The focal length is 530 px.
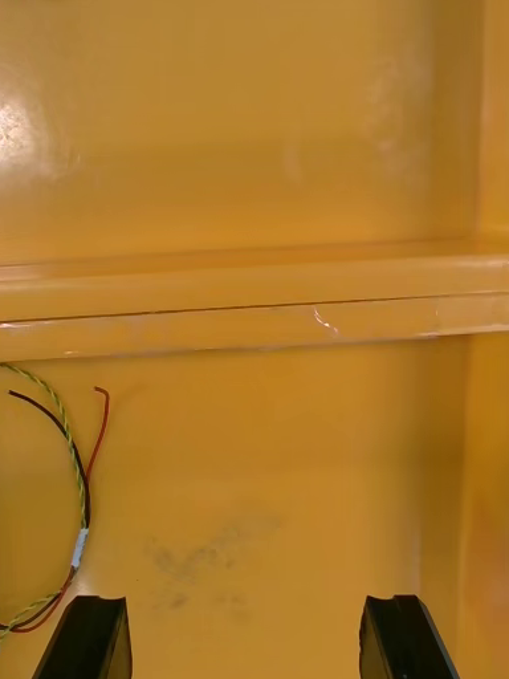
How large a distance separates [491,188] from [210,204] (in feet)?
0.43

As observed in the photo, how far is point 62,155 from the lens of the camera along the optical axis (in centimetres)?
24.7

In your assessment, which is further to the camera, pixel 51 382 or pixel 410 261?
pixel 51 382

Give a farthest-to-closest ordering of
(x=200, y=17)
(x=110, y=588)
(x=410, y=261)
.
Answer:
1. (x=110, y=588)
2. (x=200, y=17)
3. (x=410, y=261)

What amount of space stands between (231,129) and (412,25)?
94 mm

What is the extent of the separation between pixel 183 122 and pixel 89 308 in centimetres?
10.6

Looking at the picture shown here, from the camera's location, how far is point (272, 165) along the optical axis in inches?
9.86

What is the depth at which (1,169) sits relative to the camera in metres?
0.25

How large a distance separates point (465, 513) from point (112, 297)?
22.3 centimetres

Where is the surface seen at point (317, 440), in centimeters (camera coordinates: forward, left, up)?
(27.8, -3.3, -5.4)

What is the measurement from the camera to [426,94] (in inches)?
9.74

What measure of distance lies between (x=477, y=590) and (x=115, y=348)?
0.23 m

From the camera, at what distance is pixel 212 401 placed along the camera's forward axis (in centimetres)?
27.2

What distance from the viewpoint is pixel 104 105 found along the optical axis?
243mm

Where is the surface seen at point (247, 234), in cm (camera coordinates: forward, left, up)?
(25.6, 0.4, 5.1)

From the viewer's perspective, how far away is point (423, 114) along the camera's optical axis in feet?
0.82

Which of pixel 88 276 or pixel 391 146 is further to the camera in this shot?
pixel 391 146

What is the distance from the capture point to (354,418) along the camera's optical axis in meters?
0.28

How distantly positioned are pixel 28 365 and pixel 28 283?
3.28 inches

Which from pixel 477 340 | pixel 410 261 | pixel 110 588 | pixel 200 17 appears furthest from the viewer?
pixel 110 588

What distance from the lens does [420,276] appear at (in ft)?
0.65

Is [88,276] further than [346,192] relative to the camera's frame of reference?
No

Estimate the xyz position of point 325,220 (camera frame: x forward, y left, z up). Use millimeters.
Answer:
(256, -34, 57)
